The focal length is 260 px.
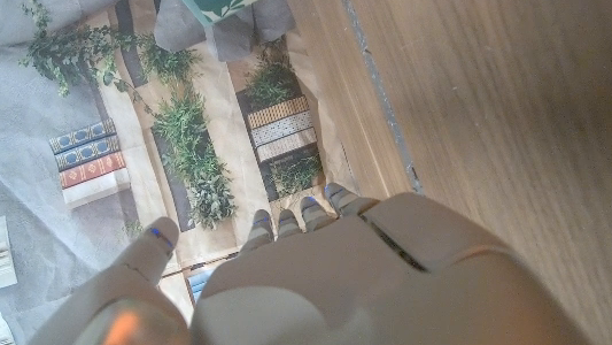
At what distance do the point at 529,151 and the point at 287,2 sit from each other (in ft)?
1.560

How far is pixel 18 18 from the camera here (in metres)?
0.476

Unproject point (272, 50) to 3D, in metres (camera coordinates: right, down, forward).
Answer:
(-0.066, -0.213, 0.482)

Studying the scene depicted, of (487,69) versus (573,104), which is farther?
(487,69)

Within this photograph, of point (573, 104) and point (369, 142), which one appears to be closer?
point (573, 104)

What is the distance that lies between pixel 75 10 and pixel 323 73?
0.536 meters

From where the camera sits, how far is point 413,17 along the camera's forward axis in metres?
0.160

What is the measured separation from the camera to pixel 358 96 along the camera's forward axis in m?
0.308

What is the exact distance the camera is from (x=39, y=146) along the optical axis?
0.462 m

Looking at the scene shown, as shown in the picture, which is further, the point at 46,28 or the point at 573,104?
the point at 46,28

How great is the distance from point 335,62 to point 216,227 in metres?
0.346

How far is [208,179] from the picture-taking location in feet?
1.599

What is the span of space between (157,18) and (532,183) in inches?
23.39

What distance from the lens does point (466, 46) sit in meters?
0.133

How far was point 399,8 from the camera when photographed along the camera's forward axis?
0.560ft

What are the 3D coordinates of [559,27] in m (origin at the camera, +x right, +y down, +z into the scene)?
(0.082, -0.044, 0.094)

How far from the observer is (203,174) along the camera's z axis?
1.594 feet

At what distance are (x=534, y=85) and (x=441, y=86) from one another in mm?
55

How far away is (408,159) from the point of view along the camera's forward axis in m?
0.246

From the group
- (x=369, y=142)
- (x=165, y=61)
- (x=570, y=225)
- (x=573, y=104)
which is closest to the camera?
(x=573, y=104)

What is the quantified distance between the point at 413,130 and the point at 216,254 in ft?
1.362

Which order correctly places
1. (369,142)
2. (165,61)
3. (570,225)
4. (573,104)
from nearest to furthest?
(573,104)
(570,225)
(369,142)
(165,61)

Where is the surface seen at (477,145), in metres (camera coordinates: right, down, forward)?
(0.093, -0.014, 0.153)
